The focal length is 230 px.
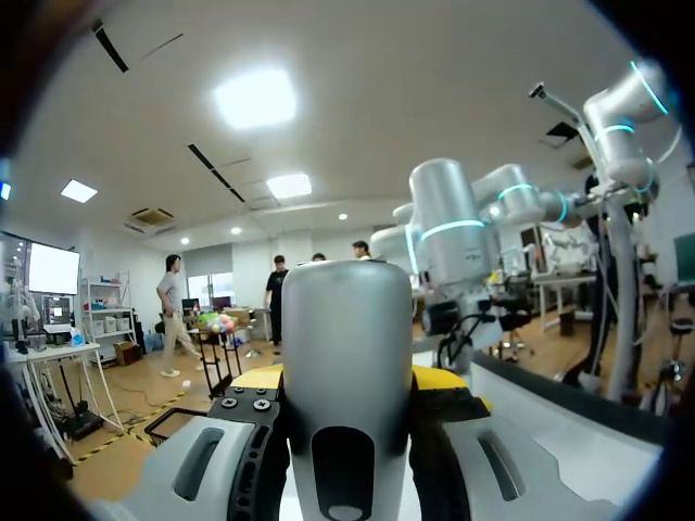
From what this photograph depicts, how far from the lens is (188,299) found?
4510 mm

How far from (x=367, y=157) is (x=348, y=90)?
4.099 ft

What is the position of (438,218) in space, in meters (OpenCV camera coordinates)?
(0.117, -0.068, 0.295)

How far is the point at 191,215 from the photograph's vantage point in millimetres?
3342

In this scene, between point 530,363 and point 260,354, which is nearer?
point 530,363

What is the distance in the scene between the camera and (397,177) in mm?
3400

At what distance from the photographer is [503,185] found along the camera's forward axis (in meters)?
0.553

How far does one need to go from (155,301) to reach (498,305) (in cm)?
631.4

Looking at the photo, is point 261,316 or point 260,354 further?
point 261,316

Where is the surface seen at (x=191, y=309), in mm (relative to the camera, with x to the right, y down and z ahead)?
(-3789, 979, 4397)

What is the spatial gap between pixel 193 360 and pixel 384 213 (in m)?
4.803

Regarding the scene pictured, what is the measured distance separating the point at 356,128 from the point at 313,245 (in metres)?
3.151

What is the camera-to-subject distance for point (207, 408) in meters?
1.552

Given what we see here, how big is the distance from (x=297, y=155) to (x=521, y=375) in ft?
9.393

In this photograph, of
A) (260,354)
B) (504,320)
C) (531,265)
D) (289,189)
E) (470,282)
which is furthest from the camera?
(531,265)

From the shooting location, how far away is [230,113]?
1.434 m

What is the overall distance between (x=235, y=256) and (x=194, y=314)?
1693 mm

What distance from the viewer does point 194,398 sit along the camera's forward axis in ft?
5.564

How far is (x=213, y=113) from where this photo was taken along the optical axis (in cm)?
140.6

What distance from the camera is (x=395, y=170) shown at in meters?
3.187

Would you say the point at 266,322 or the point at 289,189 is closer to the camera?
the point at 289,189

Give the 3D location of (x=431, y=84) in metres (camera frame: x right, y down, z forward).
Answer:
(0.707, -1.653, 1.478)

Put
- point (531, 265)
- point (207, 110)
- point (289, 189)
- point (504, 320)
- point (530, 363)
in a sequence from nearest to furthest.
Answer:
point (207, 110) < point (530, 363) < point (504, 320) < point (289, 189) < point (531, 265)
